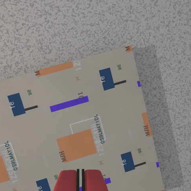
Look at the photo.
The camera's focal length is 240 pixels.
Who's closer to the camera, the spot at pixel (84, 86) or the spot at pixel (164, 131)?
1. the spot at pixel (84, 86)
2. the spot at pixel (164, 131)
1. the spot at pixel (84, 86)
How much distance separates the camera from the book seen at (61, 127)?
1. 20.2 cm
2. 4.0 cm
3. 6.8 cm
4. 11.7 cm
1. 20.2 cm
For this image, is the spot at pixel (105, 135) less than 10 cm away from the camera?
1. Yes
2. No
2. No
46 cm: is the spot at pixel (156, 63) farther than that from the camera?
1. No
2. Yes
1. No
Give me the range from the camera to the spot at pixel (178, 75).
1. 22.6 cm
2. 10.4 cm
1. 22.6 cm
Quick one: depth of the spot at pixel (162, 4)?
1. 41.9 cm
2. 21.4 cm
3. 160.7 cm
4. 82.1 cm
2. 21.4 cm
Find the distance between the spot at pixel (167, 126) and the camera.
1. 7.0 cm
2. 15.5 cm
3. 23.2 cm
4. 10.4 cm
3. 23.2 cm
